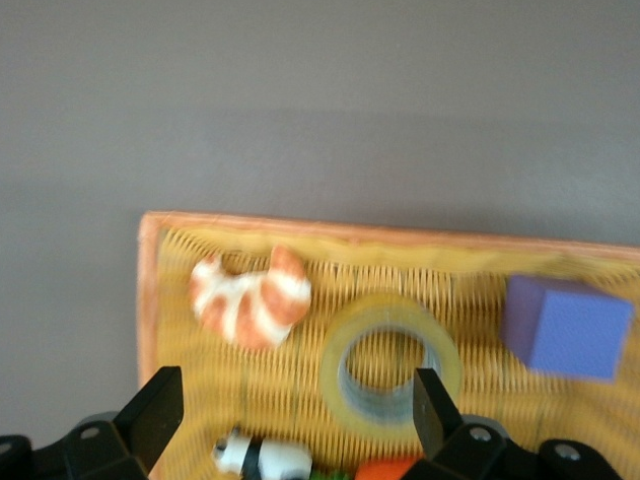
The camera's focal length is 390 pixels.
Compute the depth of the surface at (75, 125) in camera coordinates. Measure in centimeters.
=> ~35.9 centimeters.
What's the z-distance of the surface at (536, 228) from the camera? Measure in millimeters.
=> ~336 millimeters.
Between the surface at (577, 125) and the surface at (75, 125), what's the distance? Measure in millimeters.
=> ~440 millimeters.
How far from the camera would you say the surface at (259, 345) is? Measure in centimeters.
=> ~31.6 centimeters.
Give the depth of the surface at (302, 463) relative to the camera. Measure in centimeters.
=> ~34.4 centimeters.
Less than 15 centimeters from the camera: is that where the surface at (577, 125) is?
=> No.
